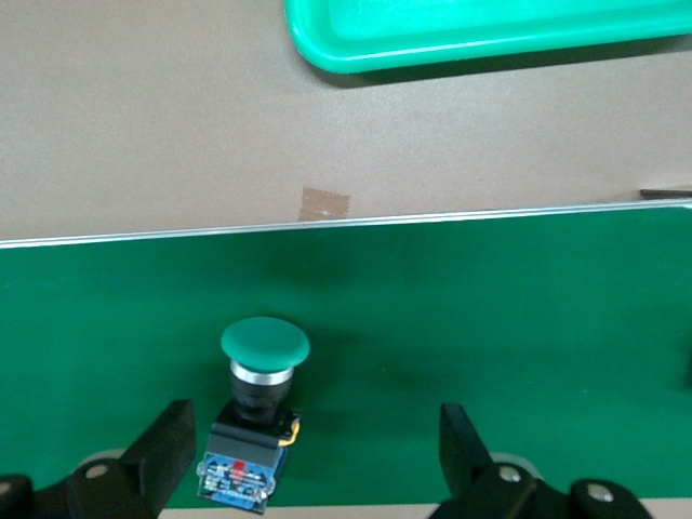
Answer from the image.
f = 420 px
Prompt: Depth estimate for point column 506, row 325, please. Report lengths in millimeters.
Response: 196 millimeters.

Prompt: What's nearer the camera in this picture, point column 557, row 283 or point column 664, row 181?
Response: Point column 557, row 283.

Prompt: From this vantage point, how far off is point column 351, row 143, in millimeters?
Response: 250 millimeters.

